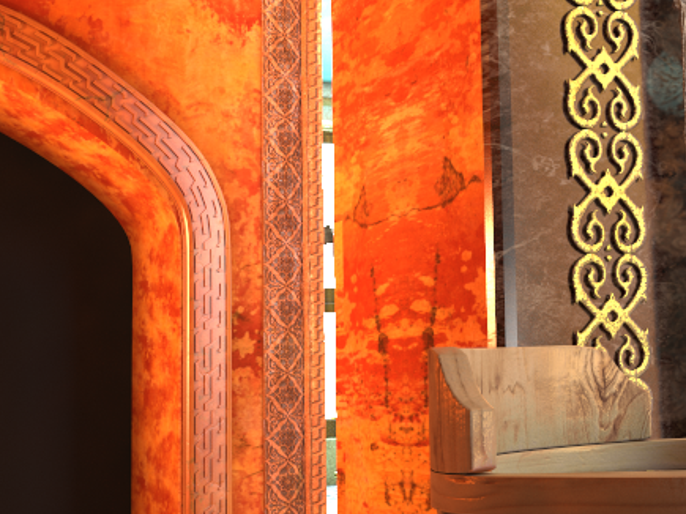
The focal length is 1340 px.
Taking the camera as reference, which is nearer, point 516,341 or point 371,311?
point 516,341

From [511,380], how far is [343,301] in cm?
234

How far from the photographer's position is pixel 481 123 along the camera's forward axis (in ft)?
11.7

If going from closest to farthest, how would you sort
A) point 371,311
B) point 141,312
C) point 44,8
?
1. point 371,311
2. point 44,8
3. point 141,312

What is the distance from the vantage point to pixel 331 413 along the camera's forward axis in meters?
15.1

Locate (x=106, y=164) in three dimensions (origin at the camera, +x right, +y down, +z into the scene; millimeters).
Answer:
(-1078, -437, 6645)

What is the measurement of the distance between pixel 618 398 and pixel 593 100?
5.24 ft

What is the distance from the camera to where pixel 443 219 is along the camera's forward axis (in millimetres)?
3775

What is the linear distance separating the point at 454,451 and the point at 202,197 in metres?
4.90

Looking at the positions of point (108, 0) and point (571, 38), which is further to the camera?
point (108, 0)

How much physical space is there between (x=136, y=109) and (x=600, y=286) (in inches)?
133

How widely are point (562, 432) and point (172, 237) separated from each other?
4.58 metres

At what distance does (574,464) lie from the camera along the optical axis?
217cm

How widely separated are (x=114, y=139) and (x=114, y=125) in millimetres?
73

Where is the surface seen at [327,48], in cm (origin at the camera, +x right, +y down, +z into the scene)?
(-15, -209, 1370)

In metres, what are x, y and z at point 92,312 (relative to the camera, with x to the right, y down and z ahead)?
(-1.21, 0.28, 7.15)

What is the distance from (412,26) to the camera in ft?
13.1

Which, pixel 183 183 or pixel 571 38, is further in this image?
pixel 183 183

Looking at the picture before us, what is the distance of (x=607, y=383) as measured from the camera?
2.20m

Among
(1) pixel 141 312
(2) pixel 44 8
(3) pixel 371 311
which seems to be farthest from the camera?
(1) pixel 141 312

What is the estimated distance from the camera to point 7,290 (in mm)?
7006

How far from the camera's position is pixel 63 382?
7.07 meters

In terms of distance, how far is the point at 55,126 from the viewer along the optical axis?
6.54 metres
